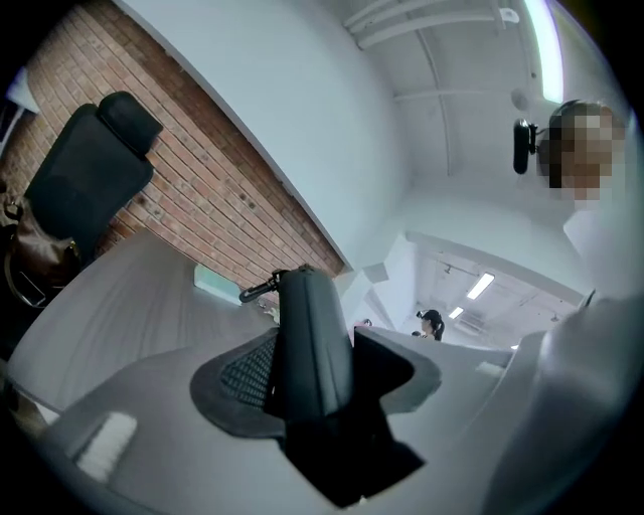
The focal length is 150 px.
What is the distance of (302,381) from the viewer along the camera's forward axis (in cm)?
7.1

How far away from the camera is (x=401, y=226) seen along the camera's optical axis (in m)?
1.52

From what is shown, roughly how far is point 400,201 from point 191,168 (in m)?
2.10

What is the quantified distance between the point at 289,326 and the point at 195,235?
33.57 inches

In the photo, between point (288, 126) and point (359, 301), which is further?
point (359, 301)

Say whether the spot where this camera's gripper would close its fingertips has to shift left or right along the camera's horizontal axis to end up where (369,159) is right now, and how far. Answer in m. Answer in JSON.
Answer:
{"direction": "right", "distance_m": 0.430}

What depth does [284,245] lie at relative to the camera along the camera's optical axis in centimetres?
104.5

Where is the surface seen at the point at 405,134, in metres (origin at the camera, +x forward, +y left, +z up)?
(1.417, -1.054, 1.484)

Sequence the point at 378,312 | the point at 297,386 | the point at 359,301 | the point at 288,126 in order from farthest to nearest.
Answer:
the point at 378,312
the point at 359,301
the point at 288,126
the point at 297,386

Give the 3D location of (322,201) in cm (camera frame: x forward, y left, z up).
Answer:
(97.1, -2.4, 35.5)

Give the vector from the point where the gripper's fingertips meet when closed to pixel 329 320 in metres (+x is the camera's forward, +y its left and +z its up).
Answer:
(-0.015, 0.001, 0.011)

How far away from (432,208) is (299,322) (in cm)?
205.6

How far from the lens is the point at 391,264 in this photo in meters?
1.56

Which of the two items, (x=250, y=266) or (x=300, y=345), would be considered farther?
(x=250, y=266)

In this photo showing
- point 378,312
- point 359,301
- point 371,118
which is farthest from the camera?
point 378,312

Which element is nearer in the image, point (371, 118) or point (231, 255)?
point (231, 255)

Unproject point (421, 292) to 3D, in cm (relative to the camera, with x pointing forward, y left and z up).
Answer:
(484.3, -372.4, -135.7)

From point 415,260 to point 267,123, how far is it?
366.2cm

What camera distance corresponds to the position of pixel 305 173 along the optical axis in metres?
0.82

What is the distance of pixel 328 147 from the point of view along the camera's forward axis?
85.5 centimetres

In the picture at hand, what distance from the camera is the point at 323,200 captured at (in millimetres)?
974

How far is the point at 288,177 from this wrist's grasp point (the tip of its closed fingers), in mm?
826

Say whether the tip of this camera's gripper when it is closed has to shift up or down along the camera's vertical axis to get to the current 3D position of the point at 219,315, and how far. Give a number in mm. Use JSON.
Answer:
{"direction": "down", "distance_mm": 170}

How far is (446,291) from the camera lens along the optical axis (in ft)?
12.36

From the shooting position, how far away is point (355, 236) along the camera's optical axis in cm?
134.6

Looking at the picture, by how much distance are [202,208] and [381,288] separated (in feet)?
7.44

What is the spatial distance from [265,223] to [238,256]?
0.26 metres
